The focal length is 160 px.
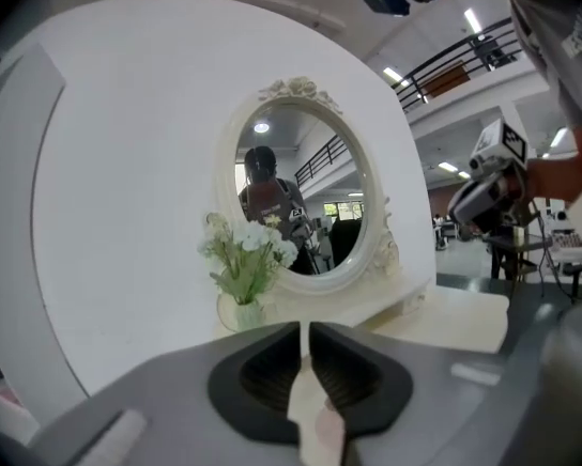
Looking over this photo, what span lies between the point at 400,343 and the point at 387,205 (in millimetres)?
539

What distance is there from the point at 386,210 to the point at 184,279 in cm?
60.3

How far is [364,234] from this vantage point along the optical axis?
0.47 metres

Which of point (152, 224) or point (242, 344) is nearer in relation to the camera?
point (242, 344)

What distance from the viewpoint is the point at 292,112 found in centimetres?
40.7

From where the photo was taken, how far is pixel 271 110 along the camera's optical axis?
0.38 meters

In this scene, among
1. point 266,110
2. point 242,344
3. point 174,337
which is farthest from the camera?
point 266,110

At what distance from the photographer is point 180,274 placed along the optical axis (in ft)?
0.93

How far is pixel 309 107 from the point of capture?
1.379 feet

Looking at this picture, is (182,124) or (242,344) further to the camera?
(182,124)

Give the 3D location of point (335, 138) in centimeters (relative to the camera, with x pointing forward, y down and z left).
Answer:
(45.8, -29.7, -13.4)

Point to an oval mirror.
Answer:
(297, 195)

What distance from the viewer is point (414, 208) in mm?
578

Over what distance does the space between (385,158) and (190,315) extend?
2.464 feet

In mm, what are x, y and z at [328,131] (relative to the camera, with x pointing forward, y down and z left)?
(451, -314, -113)

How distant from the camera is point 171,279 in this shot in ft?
0.91

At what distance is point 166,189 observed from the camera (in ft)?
0.93

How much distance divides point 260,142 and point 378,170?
15.50 inches
